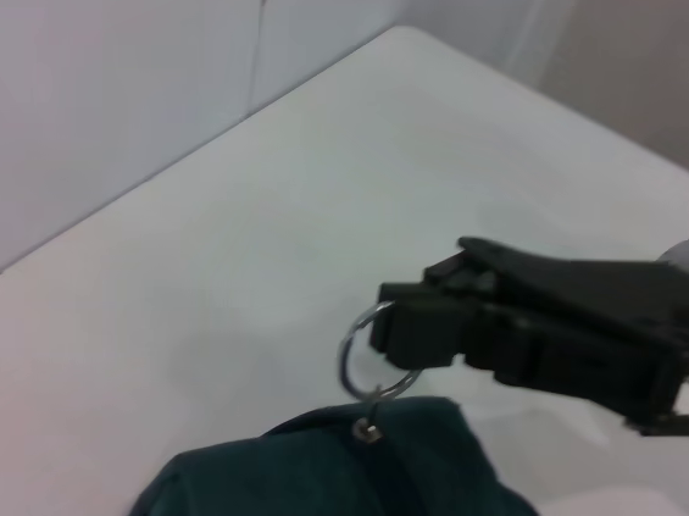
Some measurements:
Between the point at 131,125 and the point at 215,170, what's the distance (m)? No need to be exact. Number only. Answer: 0.09
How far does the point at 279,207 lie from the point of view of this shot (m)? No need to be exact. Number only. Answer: 0.56
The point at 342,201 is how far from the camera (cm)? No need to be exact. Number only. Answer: 58
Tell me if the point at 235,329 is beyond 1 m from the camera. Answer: no
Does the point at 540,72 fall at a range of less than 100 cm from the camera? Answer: no
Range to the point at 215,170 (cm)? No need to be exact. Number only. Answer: 57
